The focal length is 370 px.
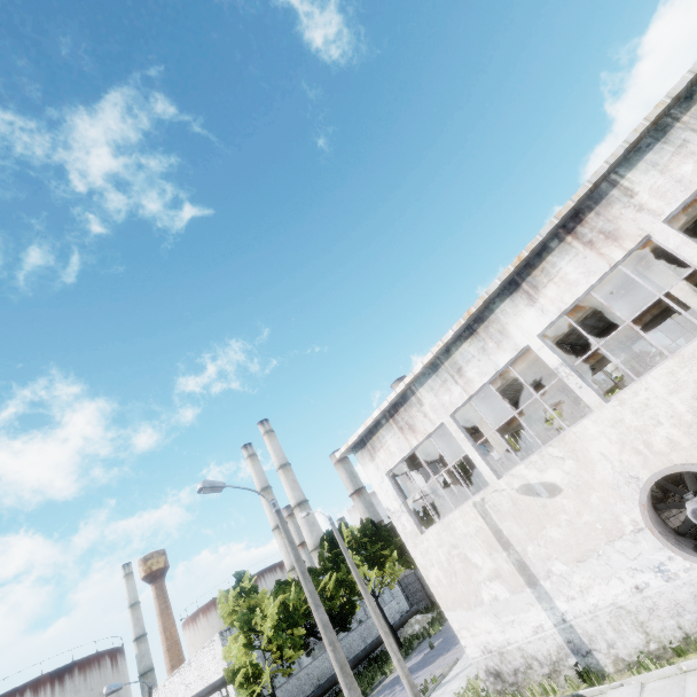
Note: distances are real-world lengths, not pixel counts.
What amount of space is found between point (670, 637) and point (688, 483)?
3.87 meters

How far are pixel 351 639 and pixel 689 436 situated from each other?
3452 cm

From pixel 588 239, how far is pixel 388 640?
1936cm

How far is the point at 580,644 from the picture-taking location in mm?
10271

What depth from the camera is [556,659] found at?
10.7 m

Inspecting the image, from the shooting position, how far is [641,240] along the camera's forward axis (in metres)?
9.50

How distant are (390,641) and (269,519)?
143 feet

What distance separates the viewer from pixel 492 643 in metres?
12.0

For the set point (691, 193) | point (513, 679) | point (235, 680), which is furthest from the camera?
point (235, 680)

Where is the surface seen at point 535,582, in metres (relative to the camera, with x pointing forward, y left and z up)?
(11.13, -5.78, -7.20)

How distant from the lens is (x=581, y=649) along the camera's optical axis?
10246mm

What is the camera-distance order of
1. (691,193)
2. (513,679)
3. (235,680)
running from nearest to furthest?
(691,193) → (513,679) → (235,680)

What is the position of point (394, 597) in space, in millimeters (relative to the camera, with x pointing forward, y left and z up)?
(37510, -4877, -25655)

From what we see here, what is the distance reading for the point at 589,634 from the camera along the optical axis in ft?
33.2

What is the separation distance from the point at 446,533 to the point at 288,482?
147 feet

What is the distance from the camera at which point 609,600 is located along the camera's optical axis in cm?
982

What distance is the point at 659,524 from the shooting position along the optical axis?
29.4ft

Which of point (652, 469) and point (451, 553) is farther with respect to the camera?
point (451, 553)

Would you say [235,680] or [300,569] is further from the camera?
[235,680]

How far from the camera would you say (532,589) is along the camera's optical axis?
11195mm

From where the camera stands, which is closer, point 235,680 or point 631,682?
point 631,682

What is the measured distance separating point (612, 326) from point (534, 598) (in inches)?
813

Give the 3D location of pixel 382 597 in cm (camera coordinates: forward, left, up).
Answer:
(3685, -352, -2519)
